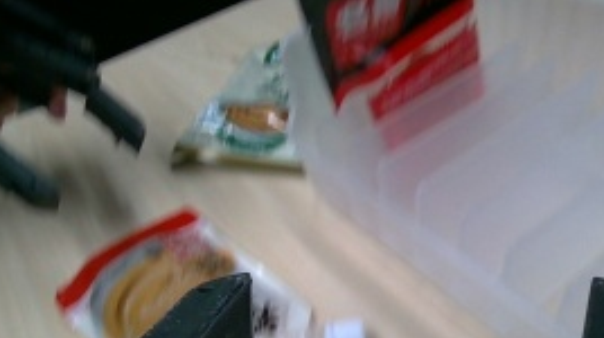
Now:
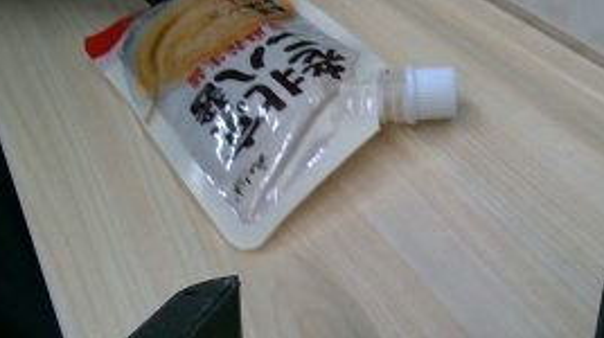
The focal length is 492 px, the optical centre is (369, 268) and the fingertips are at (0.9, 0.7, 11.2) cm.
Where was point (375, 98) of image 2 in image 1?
out of view
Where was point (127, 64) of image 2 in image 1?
[95, 318]
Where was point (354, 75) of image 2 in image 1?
[286, 325]
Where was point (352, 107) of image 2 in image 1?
out of view
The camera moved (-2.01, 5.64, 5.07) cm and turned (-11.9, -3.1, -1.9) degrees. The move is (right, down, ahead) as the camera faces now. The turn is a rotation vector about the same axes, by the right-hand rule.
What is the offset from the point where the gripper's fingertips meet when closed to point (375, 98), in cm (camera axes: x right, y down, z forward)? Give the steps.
Match in image 1: out of view, so can't triangulate
Depth: about 17.1 cm
Right of the camera = (x - centre x) * depth / focal length = (375 - 369) * 17.1 / 492 = 0.2 cm
Down from the camera = (y - centre y) * depth / focal length = (98 - 268) * 17.1 / 492 = -5.9 cm
Offset = (right, down, depth) - fingertips = (0.2, -5.9, 17.1) - (0.9, 0.7, 11.2) = (-0.7, -6.6, 5.9) cm
Would closing now pinch that exact spot? no
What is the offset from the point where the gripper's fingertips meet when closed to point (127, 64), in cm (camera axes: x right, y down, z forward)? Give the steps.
Match in image 1: (95, 318)
Lens distortion: small
Corrected for the turn = (95, 318) rotated by (11.9, 3.1, 1.9) degrees = (129, 207)
Shift in y = 207 - 64 = 143 px
Pixels from centre = 207 - 268 = -61 px
Depth = (focal length * move down - pixels from centre * move ahead) / shift = (492 * 5.64 - (-61) * 5.07) / 143 = (2774.88 - (-309.27)) / 143 = 3084.15 / 143 = 21.6 cm
Right of the camera: about -10.7 cm
Down from the camera: about -9.0 cm
Offset = (right, down, depth) - fingertips = (-10.7, -9.0, 21.6) - (0.9, 0.7, 11.2) = (-11.6, -9.7, 10.4) cm
Would closing now pinch that exact spot? no
